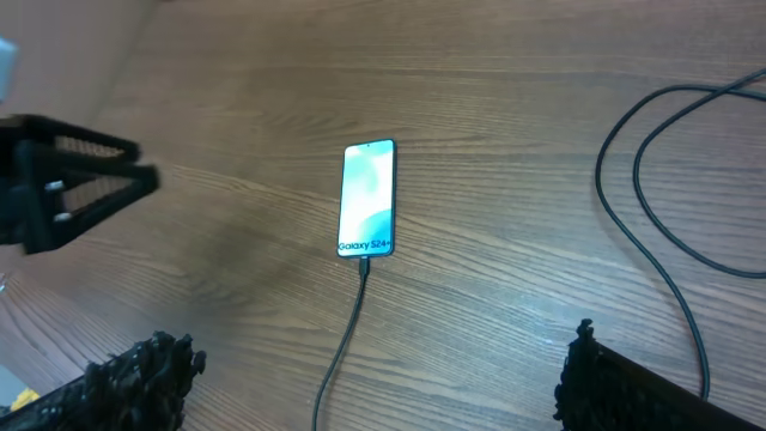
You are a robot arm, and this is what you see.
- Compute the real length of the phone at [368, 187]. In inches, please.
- 6.2 inches, roughly.
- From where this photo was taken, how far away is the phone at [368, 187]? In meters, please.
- 0.510 meters.
